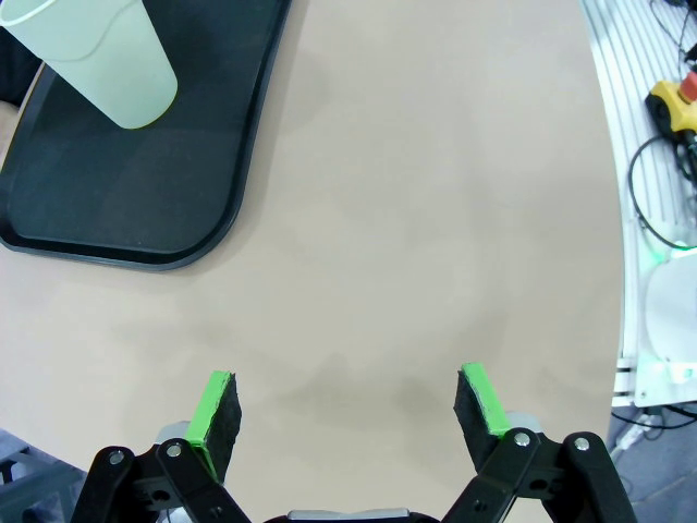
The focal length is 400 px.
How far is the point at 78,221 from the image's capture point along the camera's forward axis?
269mm

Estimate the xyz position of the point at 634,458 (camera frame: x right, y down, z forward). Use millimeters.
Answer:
(382, 252, 381)

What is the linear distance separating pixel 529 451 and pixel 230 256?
231mm

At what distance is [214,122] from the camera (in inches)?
11.15

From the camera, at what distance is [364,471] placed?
244mm

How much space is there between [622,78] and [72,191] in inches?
28.96

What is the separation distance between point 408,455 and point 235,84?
31.1cm

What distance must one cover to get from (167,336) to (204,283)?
0.154 ft

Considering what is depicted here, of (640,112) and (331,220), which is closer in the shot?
(331,220)

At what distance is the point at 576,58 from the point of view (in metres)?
0.30

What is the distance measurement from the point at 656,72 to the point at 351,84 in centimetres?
59.7

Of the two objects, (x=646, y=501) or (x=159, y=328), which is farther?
(x=646, y=501)

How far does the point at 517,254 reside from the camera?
270mm

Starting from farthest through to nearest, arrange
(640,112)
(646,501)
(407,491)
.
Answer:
(640,112) > (646,501) > (407,491)

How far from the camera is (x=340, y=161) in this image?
281 millimetres

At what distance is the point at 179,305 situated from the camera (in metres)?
0.26

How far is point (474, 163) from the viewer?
282mm

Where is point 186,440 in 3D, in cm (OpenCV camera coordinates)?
(-4.3, 4.6, 9.2)

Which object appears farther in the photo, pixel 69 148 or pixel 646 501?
pixel 646 501

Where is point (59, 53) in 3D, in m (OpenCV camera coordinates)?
(-0.173, -0.129, 0.165)

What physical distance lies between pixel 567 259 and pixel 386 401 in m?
0.17

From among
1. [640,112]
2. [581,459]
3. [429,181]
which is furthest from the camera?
[640,112]

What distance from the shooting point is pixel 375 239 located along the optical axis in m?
0.27
